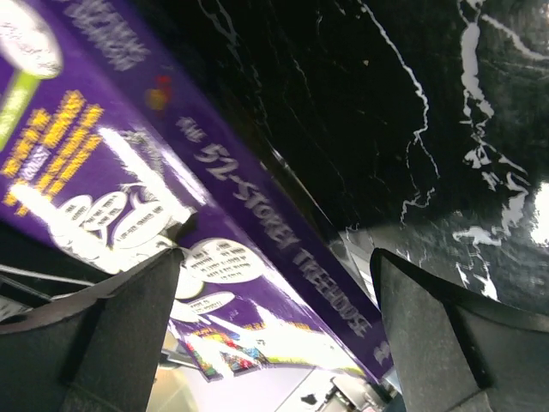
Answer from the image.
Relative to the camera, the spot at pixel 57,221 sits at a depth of 16.6 cm.
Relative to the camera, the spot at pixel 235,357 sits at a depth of 19.5 cm.
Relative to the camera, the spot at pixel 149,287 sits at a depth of 11.4 cm.
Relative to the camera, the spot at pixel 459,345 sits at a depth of 7.7 cm.
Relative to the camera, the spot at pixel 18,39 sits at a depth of 10.7 cm.
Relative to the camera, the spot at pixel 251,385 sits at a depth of 236.4 cm.
